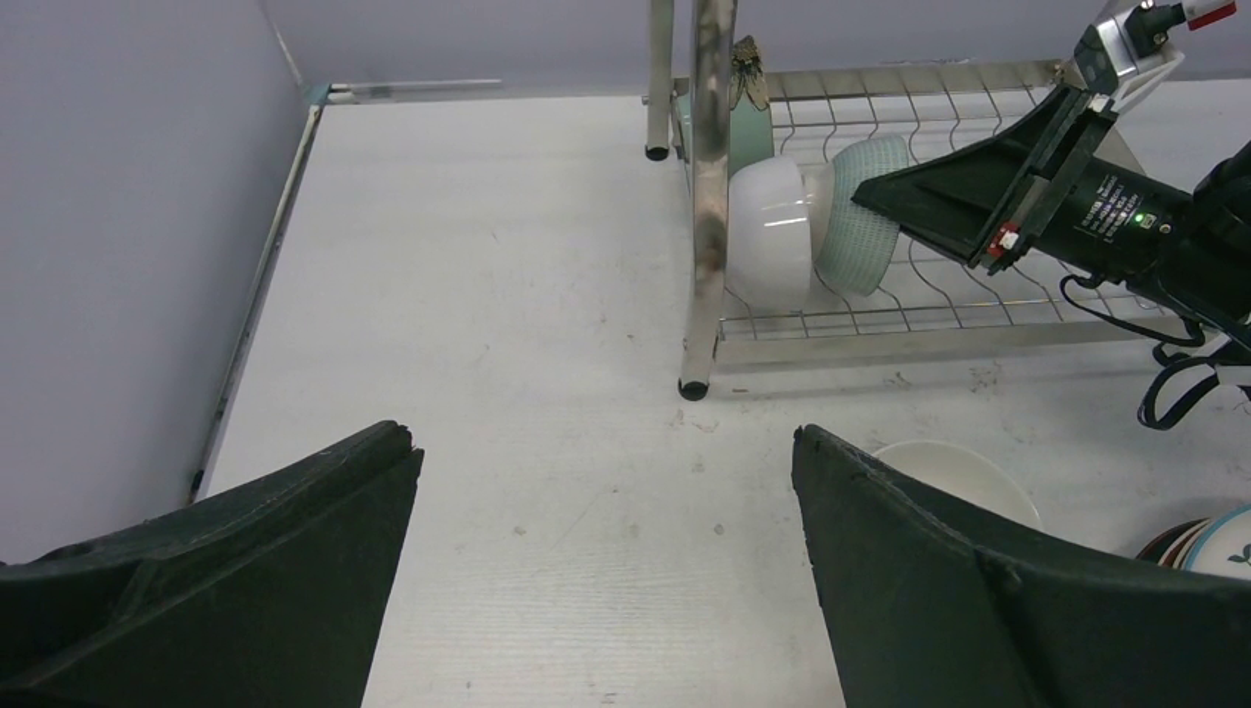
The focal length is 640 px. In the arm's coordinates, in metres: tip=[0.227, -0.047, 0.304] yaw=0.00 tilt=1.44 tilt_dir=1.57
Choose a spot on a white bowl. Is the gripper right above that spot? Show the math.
White bowl: at (770, 235)
Going straight down, the gripper lands at: (614, 634)
Offset right in the image: about 0.098 m
Offset up in the image: about 0.219 m
Image right, in the arm's axes = (cos(yaw), sin(yaw)) = (cos(0.00), sin(0.00)) = (1.000, 0.000)
Image up, in the arm's axes = (-sin(yaw), cos(yaw)) = (0.000, 1.000)
Move = offset right * image right + offset up * image up = 0.098 * (1.000, 0.000) + 0.219 * (0.000, 1.000) = (0.098, 0.219) m
New position = tip + move = (0.227, -0.047) + (0.098, 0.219) = (0.325, 0.172) m
Distance to move = sqrt(0.098^2 + 0.219^2) = 0.240 m
Lined up (within 0.02 m)? 0.240 >= 0.02, so no
